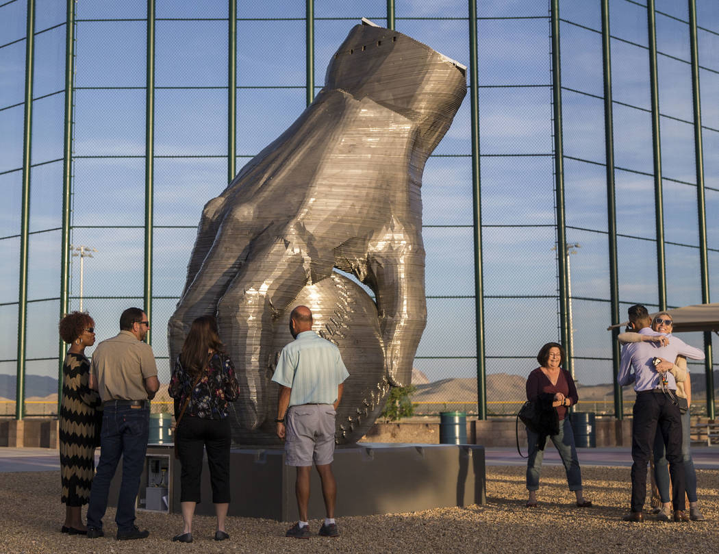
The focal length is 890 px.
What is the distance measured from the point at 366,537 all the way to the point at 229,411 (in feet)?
4.97

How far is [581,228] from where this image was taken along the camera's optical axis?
19.9 m

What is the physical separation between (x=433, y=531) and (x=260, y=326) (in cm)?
185

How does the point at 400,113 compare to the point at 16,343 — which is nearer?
the point at 400,113

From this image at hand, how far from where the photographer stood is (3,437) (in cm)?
1944

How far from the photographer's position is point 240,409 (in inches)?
255

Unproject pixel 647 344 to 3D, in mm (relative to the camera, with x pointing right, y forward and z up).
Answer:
(2106, 6543, -496)

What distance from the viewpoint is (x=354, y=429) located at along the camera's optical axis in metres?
7.05

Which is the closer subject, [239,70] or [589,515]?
[589,515]

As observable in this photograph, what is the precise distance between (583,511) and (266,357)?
9.41 ft

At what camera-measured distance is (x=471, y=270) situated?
19.3 meters

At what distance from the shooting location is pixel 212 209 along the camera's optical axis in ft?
23.9

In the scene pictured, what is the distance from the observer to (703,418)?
21203 millimetres

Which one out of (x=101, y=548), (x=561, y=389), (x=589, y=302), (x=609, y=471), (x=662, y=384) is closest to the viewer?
(x=101, y=548)

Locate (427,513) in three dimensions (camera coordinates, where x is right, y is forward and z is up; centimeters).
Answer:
(53, 689, -183)

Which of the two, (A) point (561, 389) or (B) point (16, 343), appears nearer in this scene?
(A) point (561, 389)

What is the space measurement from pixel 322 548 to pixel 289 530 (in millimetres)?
445

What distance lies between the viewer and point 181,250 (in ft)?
63.9

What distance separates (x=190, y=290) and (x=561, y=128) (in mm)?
14649

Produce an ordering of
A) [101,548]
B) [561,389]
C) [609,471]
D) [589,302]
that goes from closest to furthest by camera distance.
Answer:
1. [101,548]
2. [561,389]
3. [609,471]
4. [589,302]

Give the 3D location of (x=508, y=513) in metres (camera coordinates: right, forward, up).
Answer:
(1.16, 7.00, -1.85)

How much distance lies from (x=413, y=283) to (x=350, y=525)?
6.37 ft

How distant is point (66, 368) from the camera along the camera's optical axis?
6.05 m
